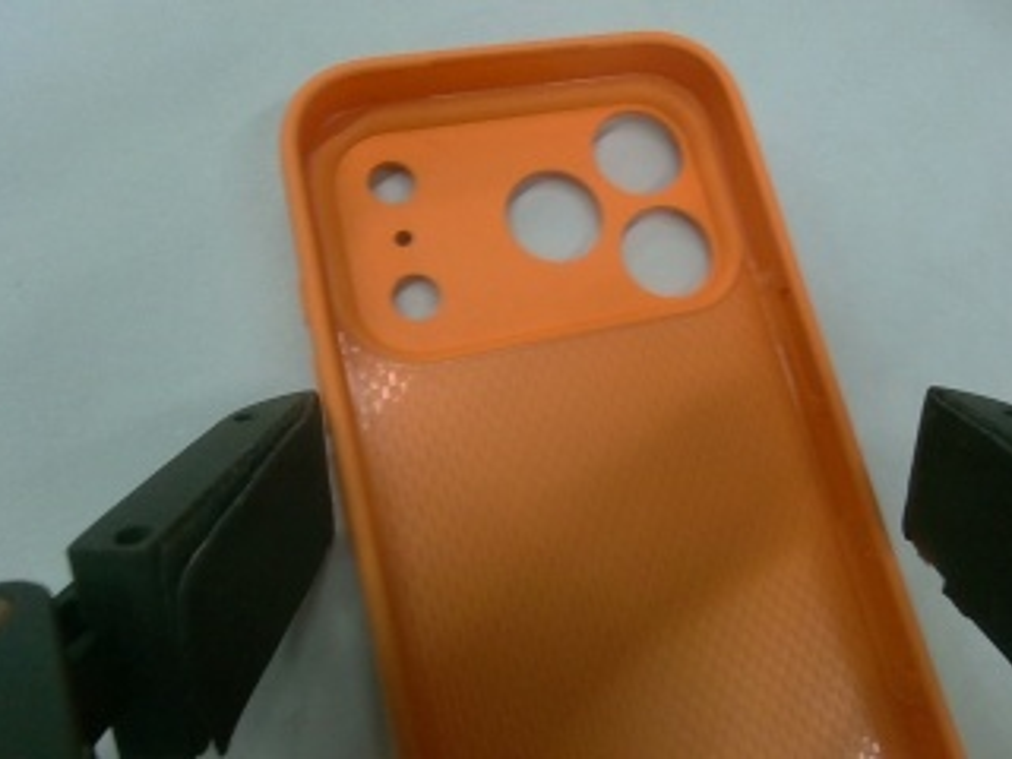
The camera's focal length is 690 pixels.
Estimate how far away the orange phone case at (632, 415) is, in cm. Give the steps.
Real size ~ 7.9 cm
Opposite edges: (340, 480), (831, 371)
Apparent size = sqrt((831 - 340)**2 + (480 - 371)**2) = 503 px
Depth = focal length * real size / apparent size = 690 * 7.9 / 503 = 10.8 cm
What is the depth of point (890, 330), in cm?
12.6
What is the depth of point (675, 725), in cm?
10.0
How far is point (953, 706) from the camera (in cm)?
10.9
